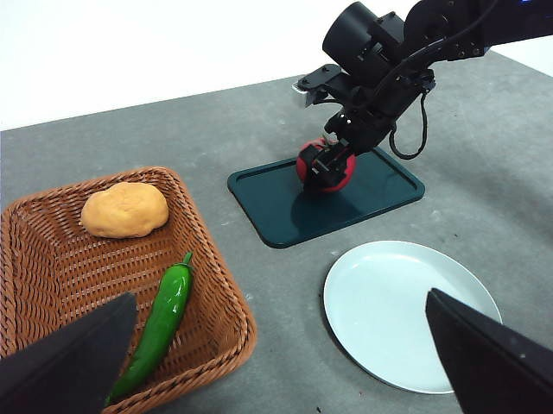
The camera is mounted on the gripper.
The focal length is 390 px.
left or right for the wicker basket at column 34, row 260 Left.
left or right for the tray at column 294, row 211 Right.
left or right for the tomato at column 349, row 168 Right.
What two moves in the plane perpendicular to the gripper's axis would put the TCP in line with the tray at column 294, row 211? 1.4 cm to the right; 12.3 cm down.
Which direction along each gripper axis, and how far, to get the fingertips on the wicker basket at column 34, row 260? 26.5 cm to the left; 12.8 cm down; 26.8 cm forward.
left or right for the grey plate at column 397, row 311 Right.
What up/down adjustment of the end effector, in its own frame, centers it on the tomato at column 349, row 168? 6.8 cm down.
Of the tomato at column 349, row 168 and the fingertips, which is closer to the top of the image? The tomato at column 349, row 168.
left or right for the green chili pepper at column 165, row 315 Left.
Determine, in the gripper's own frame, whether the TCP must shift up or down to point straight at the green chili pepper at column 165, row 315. Down.
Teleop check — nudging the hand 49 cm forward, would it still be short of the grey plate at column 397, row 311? No.
